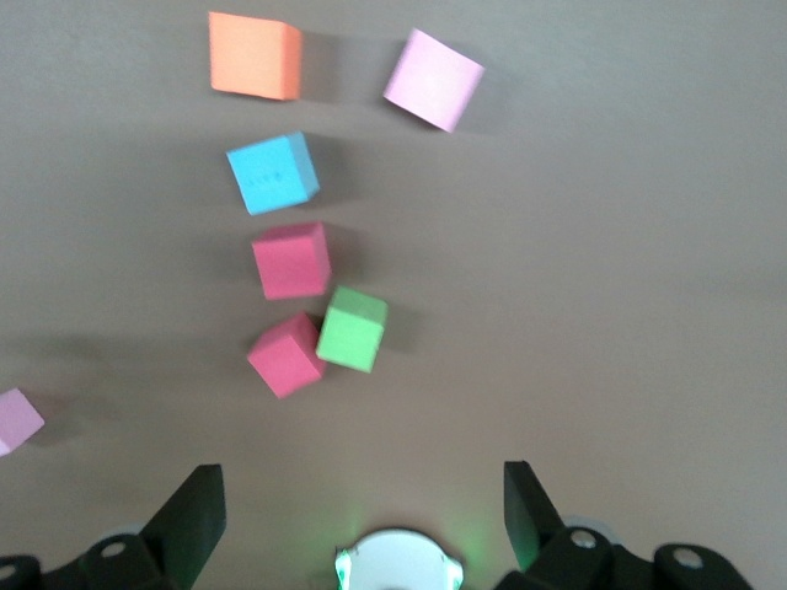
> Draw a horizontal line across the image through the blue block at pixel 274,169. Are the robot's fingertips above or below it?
below
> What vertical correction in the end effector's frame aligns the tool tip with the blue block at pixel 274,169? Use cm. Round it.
up 14 cm
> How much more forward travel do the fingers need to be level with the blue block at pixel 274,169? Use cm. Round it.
about 28 cm
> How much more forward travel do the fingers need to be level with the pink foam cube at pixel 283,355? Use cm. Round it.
about 34 cm
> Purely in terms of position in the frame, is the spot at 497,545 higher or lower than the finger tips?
lower
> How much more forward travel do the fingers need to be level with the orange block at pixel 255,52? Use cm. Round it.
about 26 cm
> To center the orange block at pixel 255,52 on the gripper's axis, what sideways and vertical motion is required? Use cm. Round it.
left 10 cm, up 24 cm
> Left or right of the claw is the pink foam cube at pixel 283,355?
left
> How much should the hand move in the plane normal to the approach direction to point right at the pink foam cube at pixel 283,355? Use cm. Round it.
left 11 cm, down 4 cm
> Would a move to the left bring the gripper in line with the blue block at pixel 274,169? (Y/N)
Y
